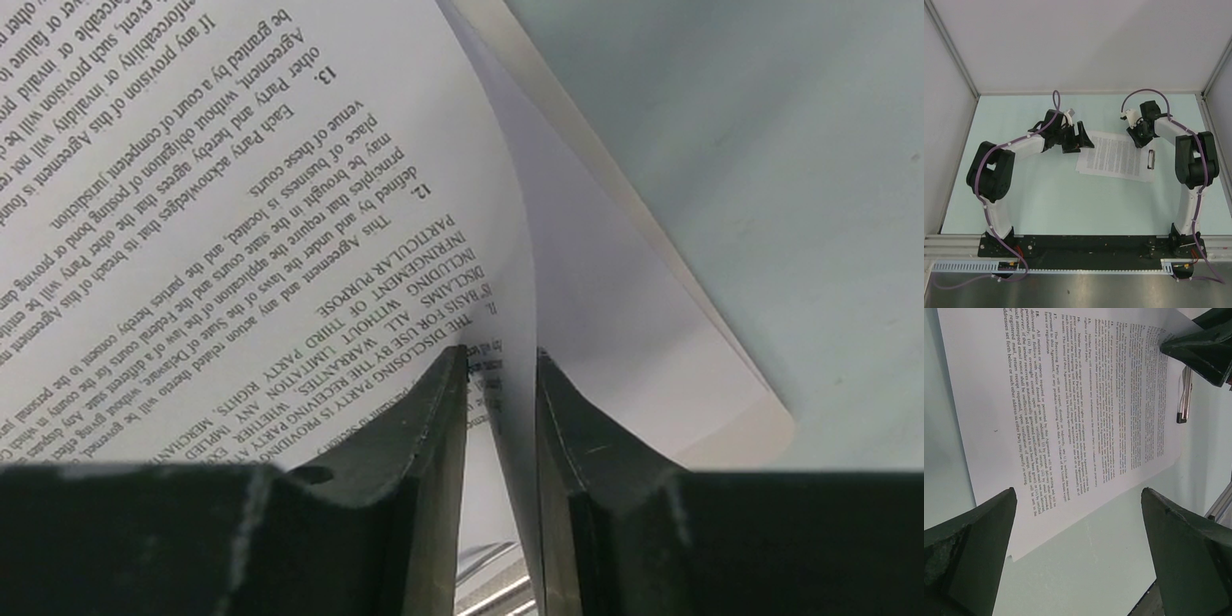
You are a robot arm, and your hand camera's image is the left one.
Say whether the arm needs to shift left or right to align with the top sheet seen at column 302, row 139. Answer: left
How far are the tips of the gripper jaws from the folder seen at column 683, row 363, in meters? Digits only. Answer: 0.055
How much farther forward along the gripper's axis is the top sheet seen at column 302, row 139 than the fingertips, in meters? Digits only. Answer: 0.034
